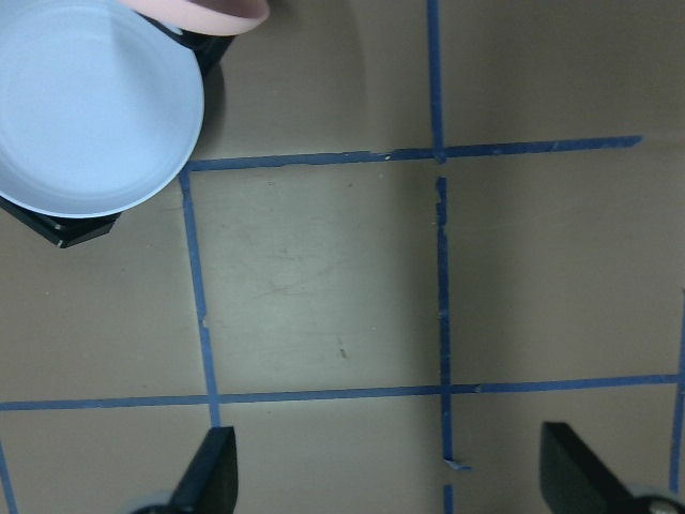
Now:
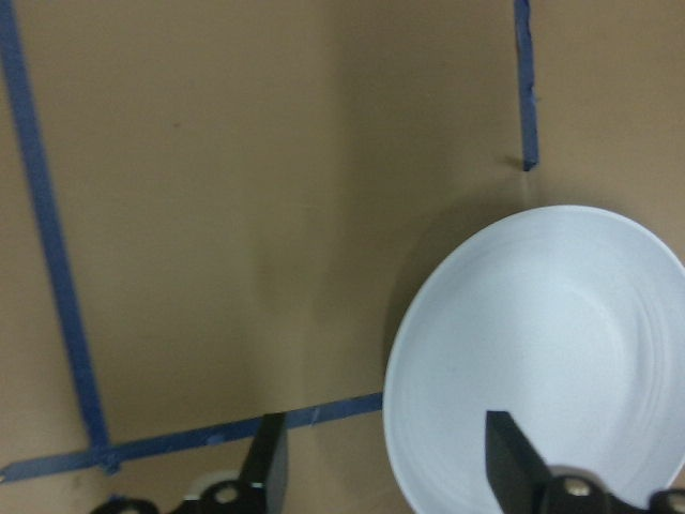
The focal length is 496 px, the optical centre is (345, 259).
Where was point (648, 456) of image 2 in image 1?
out of view
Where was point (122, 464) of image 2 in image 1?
[449, 161]
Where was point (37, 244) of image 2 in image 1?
[427, 32]
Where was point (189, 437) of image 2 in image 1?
[485, 151]
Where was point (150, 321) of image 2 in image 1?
[475, 81]
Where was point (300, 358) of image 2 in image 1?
[552, 112]
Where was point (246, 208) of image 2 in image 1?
[535, 17]
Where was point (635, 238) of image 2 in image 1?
out of view
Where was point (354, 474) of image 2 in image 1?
[573, 190]
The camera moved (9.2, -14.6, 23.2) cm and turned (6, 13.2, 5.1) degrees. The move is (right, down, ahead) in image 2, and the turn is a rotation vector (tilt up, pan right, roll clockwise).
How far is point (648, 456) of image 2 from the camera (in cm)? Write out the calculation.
In image 1: out of view, so can't triangulate
Depth by eye ≈ 29.6 cm
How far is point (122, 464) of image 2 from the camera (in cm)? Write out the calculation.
In image 1: (449, 161)
Lens distortion: small
With the camera's turn undone = (449, 161) rotated by (-6, -13.2, -5.1) degrees = (326, 212)
Parallax in y = 212 − 464 = -252 px
Pixels from centre = 212 − 259 = -47 px
Depth = (focal length × move down − pixels from centre × move ahead) ÷ parallax = (496 × (-14.6) − (-47) × 23.2) ÷ (-252) = (-7241.6 − (-1090.4)) ÷ (-252) = -6151.2 ÷ (-252) = 24.4 cm
